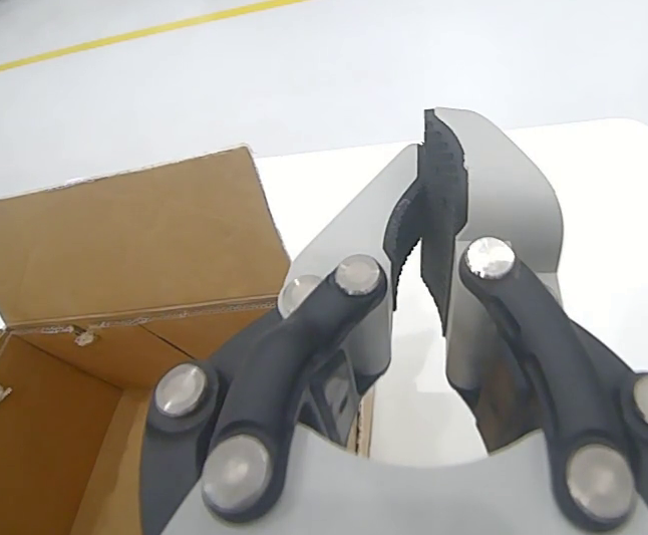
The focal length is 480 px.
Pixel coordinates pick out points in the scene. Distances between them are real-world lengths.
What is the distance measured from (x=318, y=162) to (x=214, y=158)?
0.368 metres

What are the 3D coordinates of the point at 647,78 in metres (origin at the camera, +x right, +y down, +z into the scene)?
(0.981, -0.556, 1.254)

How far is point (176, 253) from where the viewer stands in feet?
1.297

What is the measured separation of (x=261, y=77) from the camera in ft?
6.672

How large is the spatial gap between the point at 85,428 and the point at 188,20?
2623 millimetres

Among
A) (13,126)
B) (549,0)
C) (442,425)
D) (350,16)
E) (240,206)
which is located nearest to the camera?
(240,206)

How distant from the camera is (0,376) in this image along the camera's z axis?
0.510 m

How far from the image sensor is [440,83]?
62.41 inches

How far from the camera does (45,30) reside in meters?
3.390

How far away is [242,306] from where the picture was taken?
405 mm

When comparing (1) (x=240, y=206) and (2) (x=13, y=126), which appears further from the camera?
(2) (x=13, y=126)

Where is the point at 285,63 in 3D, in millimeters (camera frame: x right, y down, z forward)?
(-206, -863, 2029)

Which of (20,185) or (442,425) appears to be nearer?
(442,425)

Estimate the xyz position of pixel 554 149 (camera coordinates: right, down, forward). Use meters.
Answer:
(0.280, -0.140, 0.558)

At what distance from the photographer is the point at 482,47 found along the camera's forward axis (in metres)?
1.603

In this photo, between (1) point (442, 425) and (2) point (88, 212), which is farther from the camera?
(1) point (442, 425)

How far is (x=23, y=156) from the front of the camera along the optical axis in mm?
2417

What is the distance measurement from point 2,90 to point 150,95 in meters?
1.310

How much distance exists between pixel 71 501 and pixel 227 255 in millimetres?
339

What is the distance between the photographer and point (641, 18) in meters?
1.371

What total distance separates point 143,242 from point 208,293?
0.061 m

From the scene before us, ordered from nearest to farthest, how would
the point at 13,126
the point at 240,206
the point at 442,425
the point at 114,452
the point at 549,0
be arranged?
the point at 240,206
the point at 442,425
the point at 114,452
the point at 549,0
the point at 13,126

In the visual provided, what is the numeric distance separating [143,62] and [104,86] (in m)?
0.219
